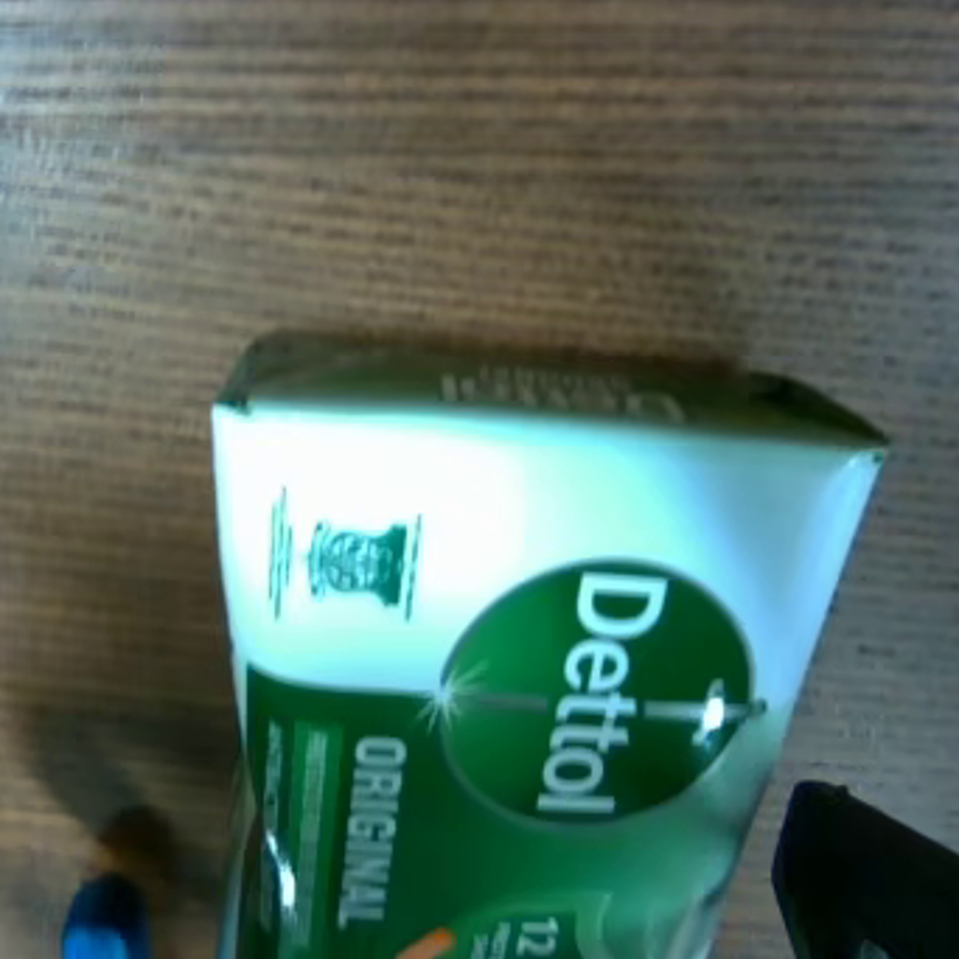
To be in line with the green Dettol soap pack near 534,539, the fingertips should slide 1.7 cm right.
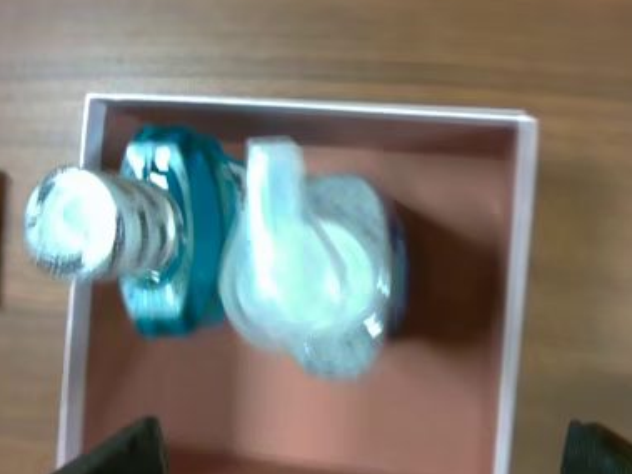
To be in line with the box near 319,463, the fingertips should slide 3.6 cm left.
